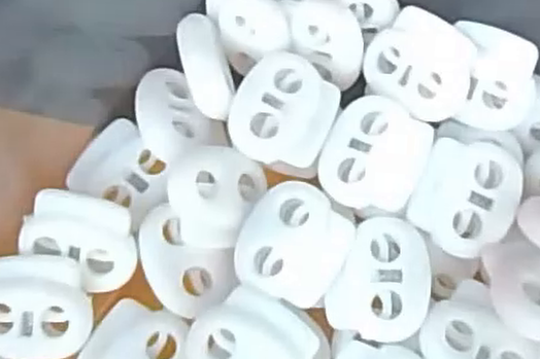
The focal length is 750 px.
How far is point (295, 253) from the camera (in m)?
0.133
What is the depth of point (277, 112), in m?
0.140
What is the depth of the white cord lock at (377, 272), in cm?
13.3
